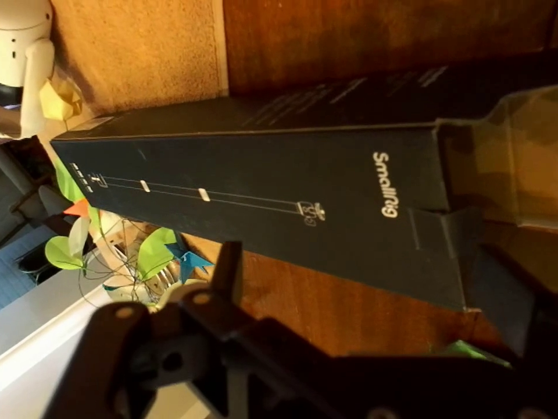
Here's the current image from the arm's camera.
<question>Please tell me the depth of the spot at (346, 309) as seen from the camera. Report lengths in millimeters.</question>
<answer>380</answer>
<question>Let me know the depth of the spot at (381, 341). Report lengths in millimeters.</question>
<answer>369</answer>
<question>closer one? the spot at (397, 350) / the spot at (100, 231)</question>
<answer>spot at (397, 350)</answer>
<question>Which is nearer to the camera, would you say: the spot at (206, 248) or the spot at (517, 212)?</question>
<answer>spot at (517, 212)</answer>
<question>What's the distance from my viewpoint to the spot at (486, 213) in millimeters?</question>
<answer>226</answer>
<question>Give an estimate of the distance between the spot at (381, 341) and the spot at (397, 350). Report lengths in millimeters.</question>
<answer>16</answer>
<question>Distance of the spot at (517, 212) relative to the spot at (486, 213) in millimeters?</question>
<answer>15</answer>
